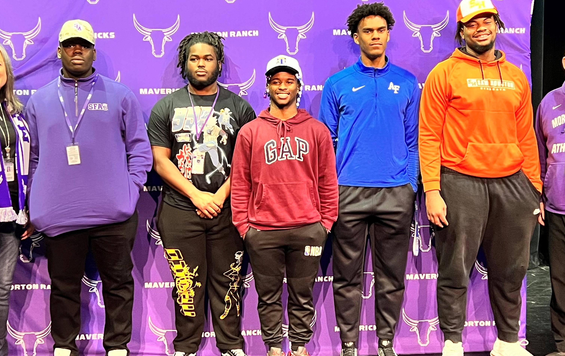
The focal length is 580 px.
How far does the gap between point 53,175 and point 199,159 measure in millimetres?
748

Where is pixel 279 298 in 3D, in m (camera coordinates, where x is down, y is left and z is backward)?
(0.65, 0.02, -3.11)

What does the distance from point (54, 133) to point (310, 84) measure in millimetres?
1450

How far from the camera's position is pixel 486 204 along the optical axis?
3061 mm

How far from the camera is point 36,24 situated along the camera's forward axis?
335 centimetres

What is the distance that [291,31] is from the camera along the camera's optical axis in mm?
3404

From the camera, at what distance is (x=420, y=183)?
3.44 metres

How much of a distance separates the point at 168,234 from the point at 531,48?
12.1 ft

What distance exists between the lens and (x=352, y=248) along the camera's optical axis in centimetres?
315

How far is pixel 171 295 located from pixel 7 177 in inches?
43.8

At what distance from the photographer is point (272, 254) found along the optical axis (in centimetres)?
303

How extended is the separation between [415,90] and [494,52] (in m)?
0.47

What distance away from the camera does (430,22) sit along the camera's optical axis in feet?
11.2

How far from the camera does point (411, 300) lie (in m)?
3.53

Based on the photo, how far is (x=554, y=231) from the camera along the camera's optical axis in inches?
126

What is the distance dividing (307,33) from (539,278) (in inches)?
122

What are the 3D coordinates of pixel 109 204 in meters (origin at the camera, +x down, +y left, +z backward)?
(0.13, 0.89, -2.97)

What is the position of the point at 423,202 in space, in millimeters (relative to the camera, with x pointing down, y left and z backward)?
(151, -858, -3502)
